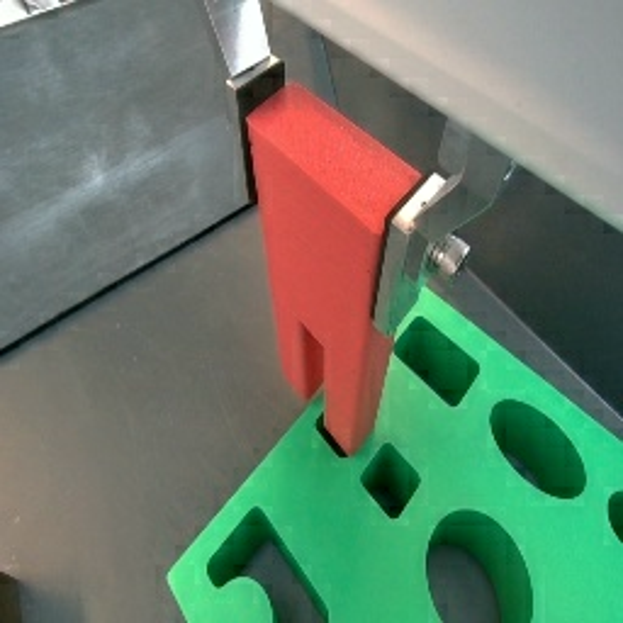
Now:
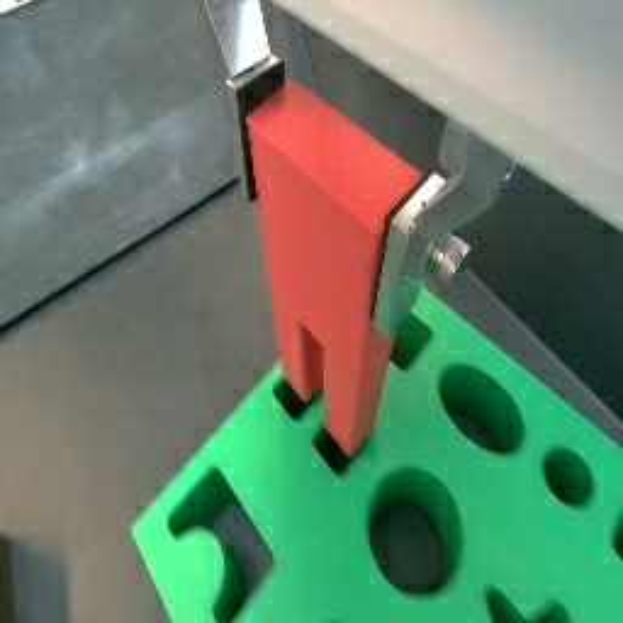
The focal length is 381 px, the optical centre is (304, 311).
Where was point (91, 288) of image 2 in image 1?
[105, 307]
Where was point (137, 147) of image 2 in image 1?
[157, 162]
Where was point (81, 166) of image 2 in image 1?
[98, 180]
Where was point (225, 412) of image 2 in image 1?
[254, 444]
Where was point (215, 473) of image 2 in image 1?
[256, 512]
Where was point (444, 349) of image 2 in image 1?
[493, 384]
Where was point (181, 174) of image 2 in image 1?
[201, 191]
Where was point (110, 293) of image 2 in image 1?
[126, 313]
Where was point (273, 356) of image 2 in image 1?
hidden
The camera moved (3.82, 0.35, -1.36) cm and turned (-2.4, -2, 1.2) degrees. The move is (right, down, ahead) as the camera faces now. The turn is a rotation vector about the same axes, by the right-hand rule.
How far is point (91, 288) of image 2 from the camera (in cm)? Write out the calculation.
Same point in image 1: (105, 307)
Lens distortion: small
With the camera's turn undone = (105, 307) rotated by (2.4, 2, -1.2) degrees = (121, 295)
Shift in x = 121 - 91 = 30 px
Pixels from centre = 121 - 304 = -183 px
Depth = (focal length * move right - pixels from centre * move ahead) / shift = (381 * 3.82 - (-183) * (-1.36)) / 30 = (1455.42 - 248.88) / 30 = 1206.54 / 30 = 40.2 cm
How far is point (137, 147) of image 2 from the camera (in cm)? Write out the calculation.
Same point in image 1: (157, 162)
Lens distortion: small, but non-square pixels can throw off triangulation
Estimated depth ≈ 41.4 cm
